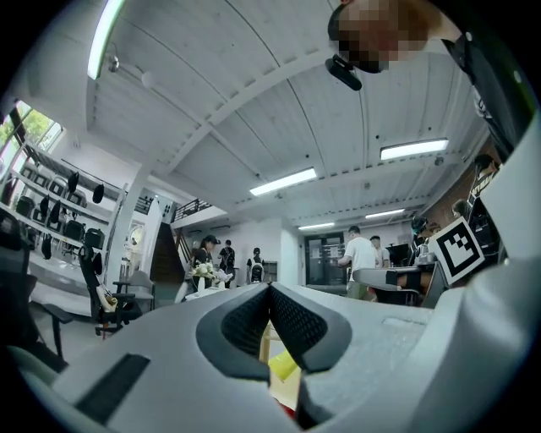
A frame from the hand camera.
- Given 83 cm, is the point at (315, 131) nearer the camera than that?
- no
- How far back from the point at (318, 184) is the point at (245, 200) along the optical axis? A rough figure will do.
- 100 cm
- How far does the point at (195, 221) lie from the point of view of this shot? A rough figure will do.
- 476 cm
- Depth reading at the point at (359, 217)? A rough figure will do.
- 416 cm
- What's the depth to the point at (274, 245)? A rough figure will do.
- 402 cm
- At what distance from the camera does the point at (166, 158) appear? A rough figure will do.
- 199 cm
